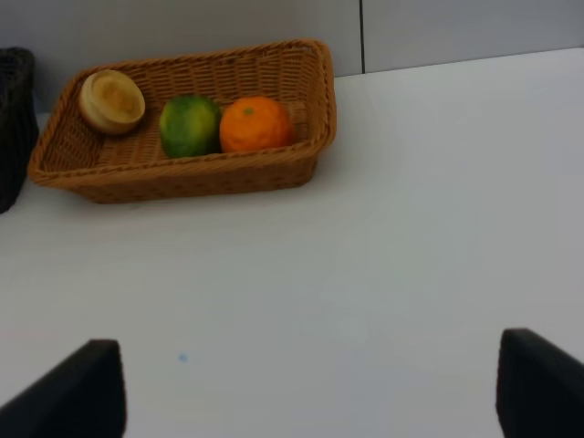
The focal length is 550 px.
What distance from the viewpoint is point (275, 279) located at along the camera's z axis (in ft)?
1.577

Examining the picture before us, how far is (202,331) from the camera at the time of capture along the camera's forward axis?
1.491 ft

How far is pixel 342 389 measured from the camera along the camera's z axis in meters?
0.404

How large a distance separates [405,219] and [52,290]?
33.0cm

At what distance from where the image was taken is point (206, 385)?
1.382 ft

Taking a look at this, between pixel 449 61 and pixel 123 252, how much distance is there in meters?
0.436

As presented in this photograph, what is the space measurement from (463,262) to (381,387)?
134 millimetres

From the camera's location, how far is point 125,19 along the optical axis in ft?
2.054

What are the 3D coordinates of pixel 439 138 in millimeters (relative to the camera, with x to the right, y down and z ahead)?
(156, -88, 577)

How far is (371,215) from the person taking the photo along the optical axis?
0.516 m

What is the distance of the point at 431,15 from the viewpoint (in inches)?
24.38

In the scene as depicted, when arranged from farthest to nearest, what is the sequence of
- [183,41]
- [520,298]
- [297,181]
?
1. [183,41]
2. [297,181]
3. [520,298]

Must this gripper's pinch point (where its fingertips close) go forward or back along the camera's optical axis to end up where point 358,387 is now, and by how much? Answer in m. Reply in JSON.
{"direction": "forward", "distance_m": 0.283}

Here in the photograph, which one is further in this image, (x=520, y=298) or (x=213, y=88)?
(x=213, y=88)

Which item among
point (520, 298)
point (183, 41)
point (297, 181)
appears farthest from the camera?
point (183, 41)

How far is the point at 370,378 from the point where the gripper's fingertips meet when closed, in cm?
30.4

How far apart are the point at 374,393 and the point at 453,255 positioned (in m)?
0.144

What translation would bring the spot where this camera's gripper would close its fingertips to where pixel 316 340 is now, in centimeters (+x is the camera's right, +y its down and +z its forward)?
(1.6, 6.3, 31.4)

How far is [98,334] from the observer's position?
467 mm

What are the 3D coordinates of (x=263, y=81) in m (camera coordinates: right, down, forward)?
(-0.032, -0.164, 0.641)

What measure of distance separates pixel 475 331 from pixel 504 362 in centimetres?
32.0

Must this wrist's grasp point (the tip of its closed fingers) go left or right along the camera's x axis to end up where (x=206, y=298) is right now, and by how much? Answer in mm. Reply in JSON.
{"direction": "left", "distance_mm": 77}

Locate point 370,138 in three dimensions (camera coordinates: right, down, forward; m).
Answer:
(0.086, -0.091, 0.594)

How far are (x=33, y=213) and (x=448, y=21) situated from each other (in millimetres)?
500

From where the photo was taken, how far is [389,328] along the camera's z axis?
0.433 meters

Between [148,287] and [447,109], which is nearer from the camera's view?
[148,287]

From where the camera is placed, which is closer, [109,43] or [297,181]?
[297,181]
